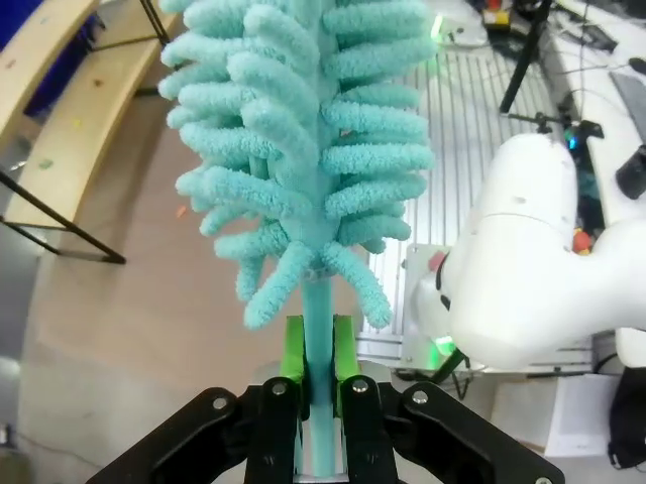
Q1. how about the surface at column 300, row 119, is it farther than 200 millimetres from the camera
Yes or no?
A1. no

Q2. What is the direct line distance between the surface at column 542, row 202 and the duster at column 303, row 151?
A2. 295 millimetres

Q3. Find the depth of the surface at column 542, row 202.
A3. 297 millimetres

Q4. Where along the depth axis is the duster at column 303, row 151, counting from the camera?
A4. 86 millimetres

Q5. What's the distance to the surface at column 586, row 142 from the camera position?
A5. 674 millimetres

Q6. Would you say the surface at column 91, row 304 is behind the surface at column 373, row 33, depth-wise, from the camera's view? Yes or no?
A6. yes

Q7. camera to the surface at column 404, row 408 distance pls
A7. 95 millimetres

Q8. I want to know how far the surface at column 426, row 418 is from the camera.
A8. 91 millimetres

